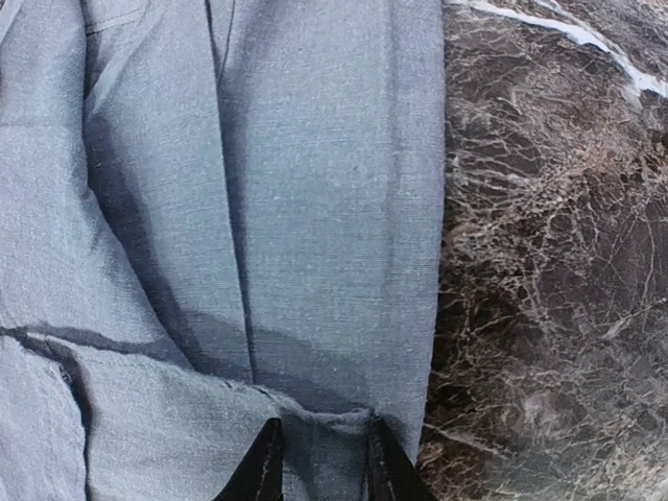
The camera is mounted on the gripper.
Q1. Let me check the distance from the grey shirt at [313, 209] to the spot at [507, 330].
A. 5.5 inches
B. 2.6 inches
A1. B.

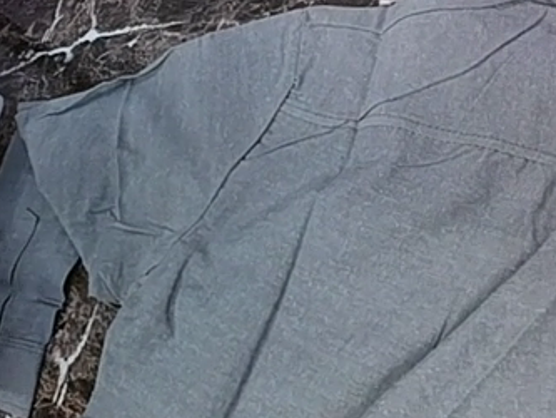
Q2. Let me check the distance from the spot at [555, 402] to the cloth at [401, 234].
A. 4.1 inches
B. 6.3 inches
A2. A.

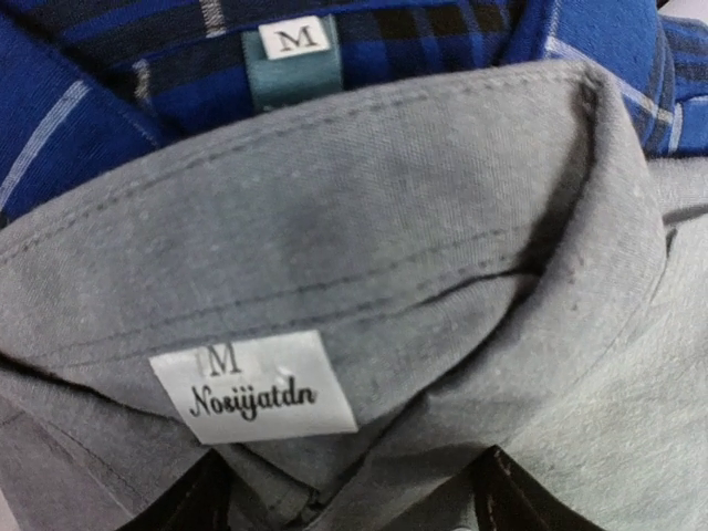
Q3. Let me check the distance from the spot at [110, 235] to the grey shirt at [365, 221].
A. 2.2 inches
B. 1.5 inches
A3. B.

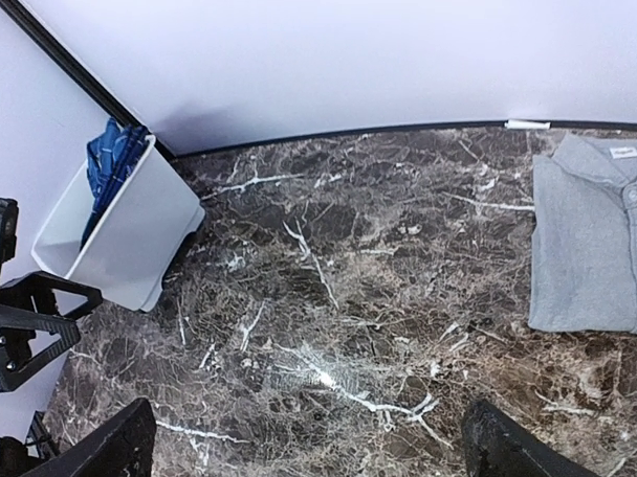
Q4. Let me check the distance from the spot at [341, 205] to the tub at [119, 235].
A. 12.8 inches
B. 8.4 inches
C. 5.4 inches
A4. A.

